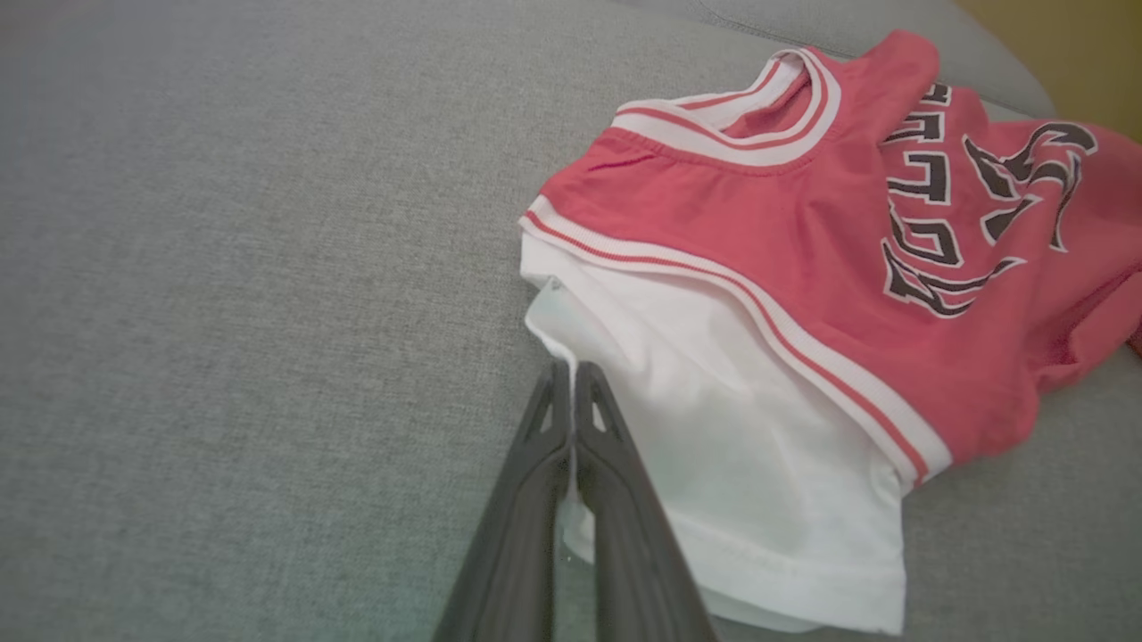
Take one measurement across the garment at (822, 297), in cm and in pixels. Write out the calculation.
True span ≈ 18.6 cm
Endpoints: (608, 127), (1010, 446)
Span in pixels = √((1010 − 608)² + (446 − 127)²) = 513 px
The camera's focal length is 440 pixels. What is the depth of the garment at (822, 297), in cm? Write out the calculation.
Depth = focal length × true span / span in pixels = 440 × 18.6 / 513 = 16.0 cm
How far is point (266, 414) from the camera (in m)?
0.12
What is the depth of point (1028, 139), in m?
0.21
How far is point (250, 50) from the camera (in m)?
0.20
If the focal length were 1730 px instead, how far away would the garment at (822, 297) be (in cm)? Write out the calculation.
Depth = focal length × true span / span in pixels = 1730 × 18.6 / 513 = 62.7 cm
